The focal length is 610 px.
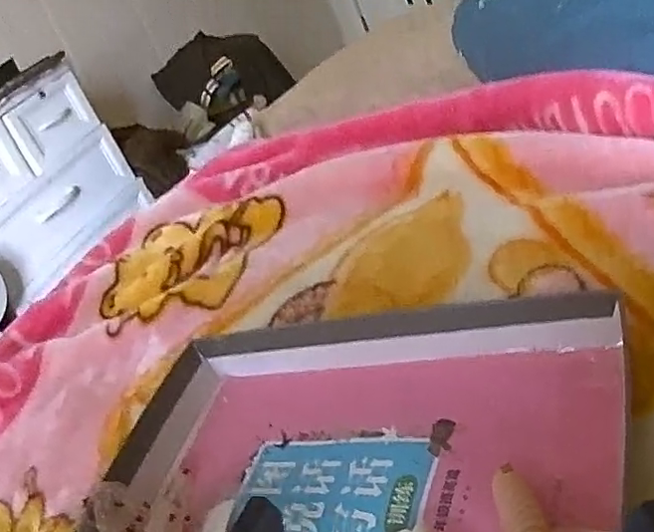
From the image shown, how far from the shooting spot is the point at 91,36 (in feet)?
6.685

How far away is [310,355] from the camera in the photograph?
0.410 metres

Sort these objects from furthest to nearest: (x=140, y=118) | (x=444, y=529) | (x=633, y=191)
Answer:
(x=140, y=118)
(x=633, y=191)
(x=444, y=529)

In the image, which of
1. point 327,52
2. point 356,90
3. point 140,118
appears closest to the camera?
point 356,90

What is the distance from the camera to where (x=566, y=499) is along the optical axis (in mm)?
247

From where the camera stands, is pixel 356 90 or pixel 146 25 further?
pixel 146 25

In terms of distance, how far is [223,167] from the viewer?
2.609 ft

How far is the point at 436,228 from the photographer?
497 mm

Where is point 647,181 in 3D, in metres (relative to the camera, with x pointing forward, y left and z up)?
(0.405, -0.232, 0.069)

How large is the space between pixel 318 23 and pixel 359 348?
3.225m

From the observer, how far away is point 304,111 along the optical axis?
3.603 ft

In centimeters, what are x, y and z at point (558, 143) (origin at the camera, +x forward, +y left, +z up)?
(46.7, -18.4, 10.4)

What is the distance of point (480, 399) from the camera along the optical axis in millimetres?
324

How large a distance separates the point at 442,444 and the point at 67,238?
1432 mm

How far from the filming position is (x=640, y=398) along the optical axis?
0.275 meters

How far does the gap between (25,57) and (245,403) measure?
1.878m

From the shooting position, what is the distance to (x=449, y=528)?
10.34 inches

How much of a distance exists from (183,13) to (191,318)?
2256mm

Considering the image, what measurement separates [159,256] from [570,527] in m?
0.548

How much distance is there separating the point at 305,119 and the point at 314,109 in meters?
0.040

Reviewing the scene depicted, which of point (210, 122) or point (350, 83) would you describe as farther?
point (210, 122)

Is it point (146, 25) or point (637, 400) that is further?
point (146, 25)

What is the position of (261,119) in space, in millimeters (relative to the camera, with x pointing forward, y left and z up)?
(1174, 135, 287)
